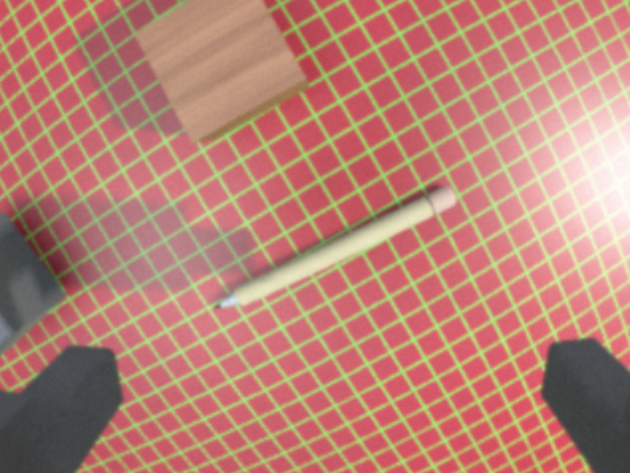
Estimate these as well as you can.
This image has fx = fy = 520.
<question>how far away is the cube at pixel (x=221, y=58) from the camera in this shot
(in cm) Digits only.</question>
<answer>13.3</answer>
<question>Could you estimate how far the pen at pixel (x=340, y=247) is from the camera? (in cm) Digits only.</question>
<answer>17.4</answer>
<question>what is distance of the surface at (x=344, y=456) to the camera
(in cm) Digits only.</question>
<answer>20.1</answer>
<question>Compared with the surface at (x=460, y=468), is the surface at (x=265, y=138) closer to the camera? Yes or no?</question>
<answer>Yes.</answer>
